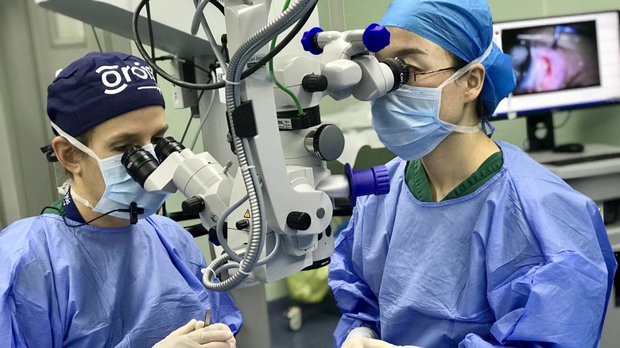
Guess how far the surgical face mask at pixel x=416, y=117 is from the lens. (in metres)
Approx. 1.49 metres.
